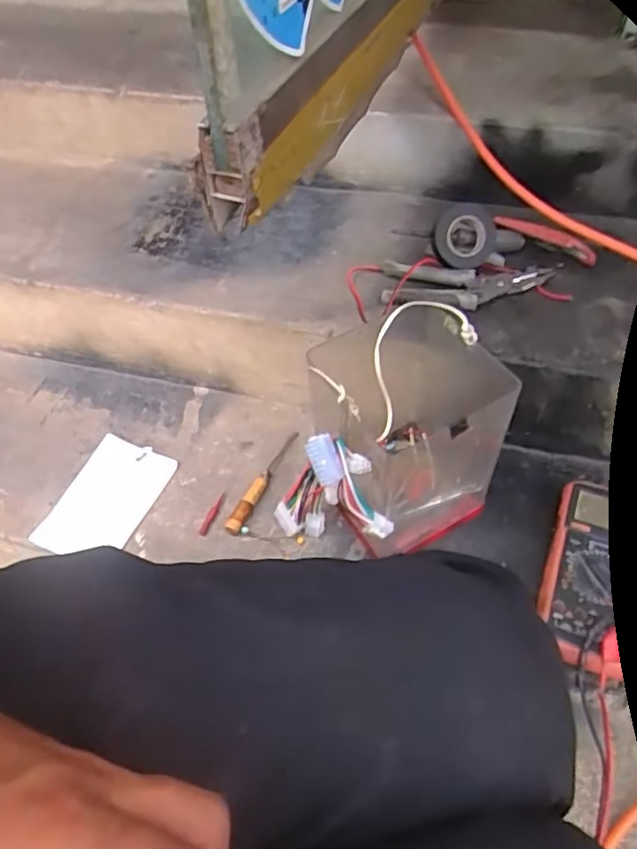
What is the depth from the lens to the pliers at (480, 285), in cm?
65.5
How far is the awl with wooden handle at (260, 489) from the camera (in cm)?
67.5
